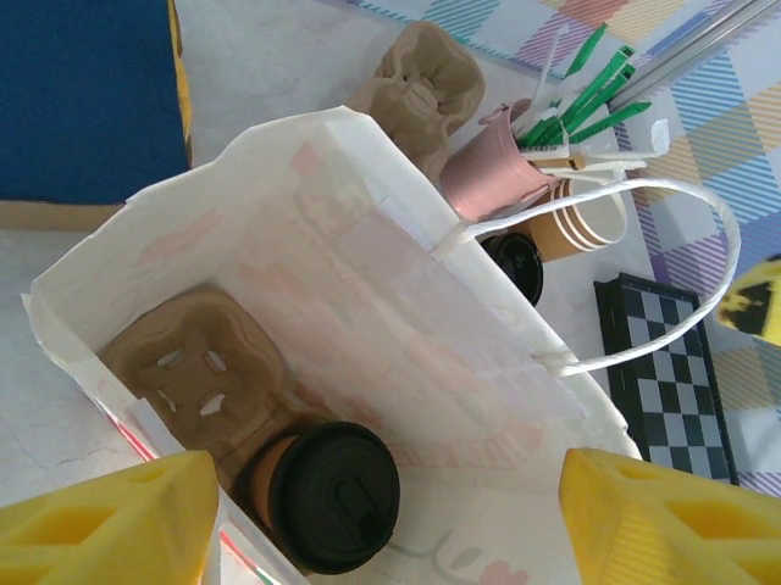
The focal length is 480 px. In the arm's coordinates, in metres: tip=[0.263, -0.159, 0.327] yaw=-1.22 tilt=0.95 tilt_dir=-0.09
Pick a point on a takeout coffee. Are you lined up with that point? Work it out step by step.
Takeout coffee: pixel (332, 494)
Spot straight below the gripper: (162, 480)
Offset right in the picture ≈ 0.081 m
Offset up in the picture ≈ -0.008 m
Picture right, in the arm's axes = (cos(yaw), sin(yaw)) = (cos(-1.22), sin(-1.22)) = (0.344, -0.939)
Picture up, in the arm's axes = (-sin(yaw), cos(yaw)) = (0.939, 0.344)
Move = offset right × picture right + offset up × picture up = 0.081 × (0.344, -0.939) + (-0.008) × (0.939, 0.344) = (0.020, -0.079) m
Target = tip + move = (0.263, -0.159) + (0.020, -0.079) = (0.283, -0.238) m
Length of the move = √(0.020² + (-0.079)²) = 0.081 m
Lined up (within 0.02 m)? 0.081 ≥ 0.02, so no
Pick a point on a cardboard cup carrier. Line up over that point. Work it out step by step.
Cardboard cup carrier: pixel (197, 366)
Spot straight below the gripper: (162, 480)
Offset right in the picture ≈ 0.013 m
Offset up in the picture ≈ 0.084 m
Picture right, in the arm's axes = (cos(yaw), sin(yaw)) = (cos(-1.22), sin(-1.22)) = (0.344, -0.939)
Picture up, in the arm's axes = (-sin(yaw), cos(yaw)) = (0.939, 0.344)
Move = offset right × picture right + offset up × picture up = 0.013 × (0.344, -0.939) + 0.084 × (0.939, 0.344) = (0.083, 0.017) m
Target = tip + move = (0.263, -0.159) + (0.083, 0.017) = (0.346, -0.142) m
Length of the move = √(0.083² + 0.017²) = 0.085 m
Already lined up (within 0.02 m)? 0.085 ≥ 0.02, so no
